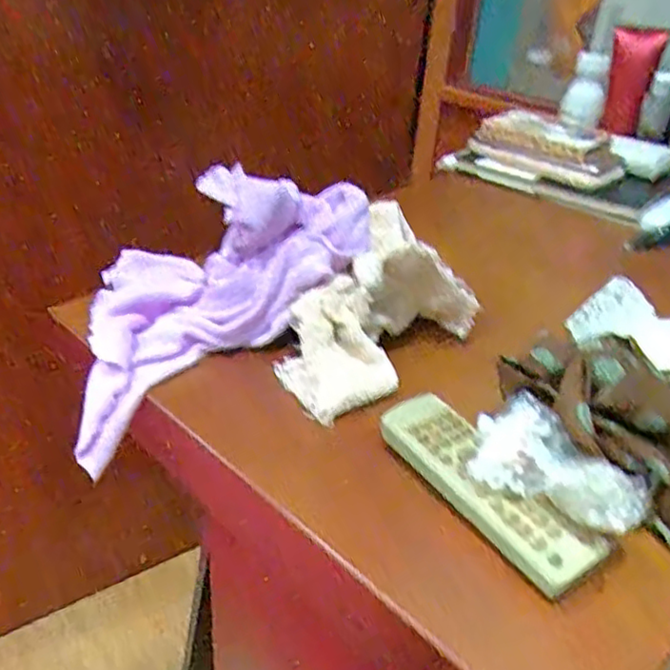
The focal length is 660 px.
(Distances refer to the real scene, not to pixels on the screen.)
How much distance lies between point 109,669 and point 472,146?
89.5cm

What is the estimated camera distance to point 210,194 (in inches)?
15.57

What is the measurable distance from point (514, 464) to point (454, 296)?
0.474 ft

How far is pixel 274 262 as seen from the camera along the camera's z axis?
16.34 inches

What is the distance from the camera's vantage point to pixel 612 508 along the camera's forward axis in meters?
0.284

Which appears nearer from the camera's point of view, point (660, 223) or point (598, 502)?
point (598, 502)

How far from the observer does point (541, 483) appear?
0.998ft

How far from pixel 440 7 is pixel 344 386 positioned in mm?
770

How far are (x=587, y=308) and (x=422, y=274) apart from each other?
0.523 ft

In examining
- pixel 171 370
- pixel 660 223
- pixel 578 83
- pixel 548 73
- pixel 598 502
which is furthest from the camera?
pixel 548 73

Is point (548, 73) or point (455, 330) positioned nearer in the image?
point (455, 330)

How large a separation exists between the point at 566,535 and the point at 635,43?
64.7 cm

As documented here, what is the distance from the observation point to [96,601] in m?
1.127

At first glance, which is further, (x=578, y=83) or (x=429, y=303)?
(x=578, y=83)

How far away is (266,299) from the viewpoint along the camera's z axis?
0.417 metres

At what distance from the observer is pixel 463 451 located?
33.4 centimetres

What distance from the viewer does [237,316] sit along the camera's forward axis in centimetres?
41.5

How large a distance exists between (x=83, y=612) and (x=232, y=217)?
3.181 ft

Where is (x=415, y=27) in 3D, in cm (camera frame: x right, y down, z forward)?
(11.7, -44.9, 96.6)

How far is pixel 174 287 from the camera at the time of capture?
0.438 m

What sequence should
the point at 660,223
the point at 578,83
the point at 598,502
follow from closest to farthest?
1. the point at 598,502
2. the point at 660,223
3. the point at 578,83

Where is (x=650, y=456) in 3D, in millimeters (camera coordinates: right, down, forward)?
(147, 56, 309)

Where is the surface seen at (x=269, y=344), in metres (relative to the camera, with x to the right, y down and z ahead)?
(-0.042, 0.006, 0.431)
